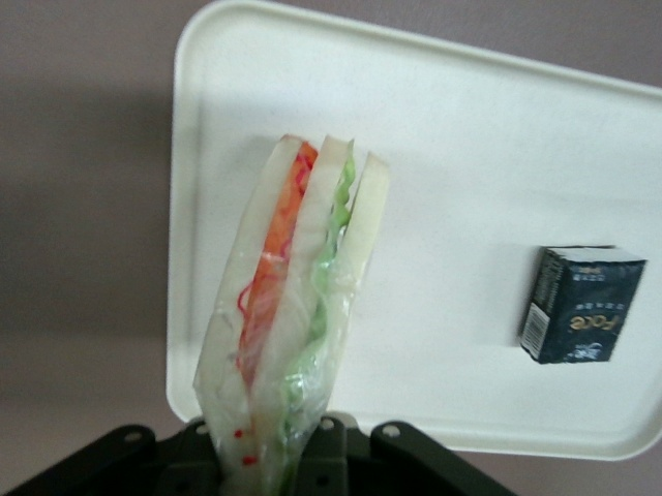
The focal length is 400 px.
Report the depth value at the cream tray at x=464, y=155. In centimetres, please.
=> 23.3 cm
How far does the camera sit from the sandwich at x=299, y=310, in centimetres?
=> 12.7 cm
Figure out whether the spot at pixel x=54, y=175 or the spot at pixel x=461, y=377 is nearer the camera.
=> The spot at pixel x=54, y=175
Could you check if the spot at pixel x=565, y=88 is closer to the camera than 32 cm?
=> Yep
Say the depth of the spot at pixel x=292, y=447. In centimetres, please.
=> 11.0 cm
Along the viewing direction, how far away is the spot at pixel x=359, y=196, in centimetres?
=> 15.1 cm
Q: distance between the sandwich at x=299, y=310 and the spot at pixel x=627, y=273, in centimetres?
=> 21.8 cm
